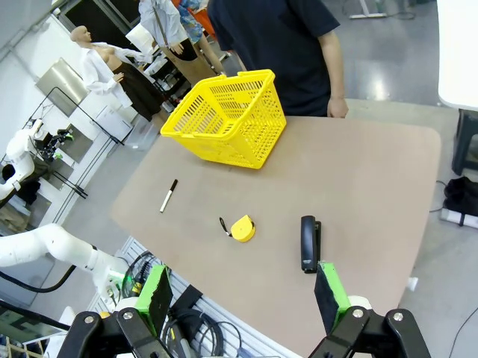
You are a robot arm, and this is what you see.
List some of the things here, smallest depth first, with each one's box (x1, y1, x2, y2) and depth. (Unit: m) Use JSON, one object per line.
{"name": "black stapler", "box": [301, 216, 321, 273], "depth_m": 0.536}
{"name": "yellow plastic basket", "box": [161, 70, 286, 169], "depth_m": 0.640}
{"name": "yellow tape measure", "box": [220, 215, 255, 242], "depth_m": 0.666}
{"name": "white table", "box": [112, 117, 441, 357], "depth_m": 0.679}
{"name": "black stool", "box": [452, 110, 478, 175], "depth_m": 0.969}
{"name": "black bag", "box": [444, 177, 478, 216], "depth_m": 1.099}
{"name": "mannequin", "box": [138, 0, 217, 86], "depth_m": 1.771}
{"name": "mannequin", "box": [70, 26, 164, 122], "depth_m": 2.053}

